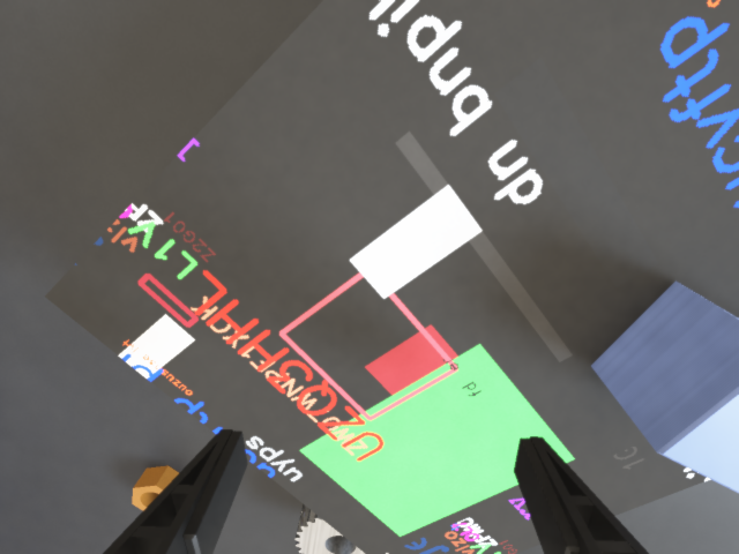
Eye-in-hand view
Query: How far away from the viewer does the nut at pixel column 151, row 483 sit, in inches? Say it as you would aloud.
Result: six inches
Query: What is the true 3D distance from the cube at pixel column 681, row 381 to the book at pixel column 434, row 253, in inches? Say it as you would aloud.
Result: two inches
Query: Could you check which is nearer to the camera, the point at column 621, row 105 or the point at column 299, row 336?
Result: the point at column 621, row 105
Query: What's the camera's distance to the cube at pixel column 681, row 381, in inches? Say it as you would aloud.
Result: three inches
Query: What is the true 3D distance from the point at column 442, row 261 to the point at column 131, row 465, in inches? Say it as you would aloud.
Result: seven inches
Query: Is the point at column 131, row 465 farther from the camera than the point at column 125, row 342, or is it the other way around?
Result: the point at column 131, row 465
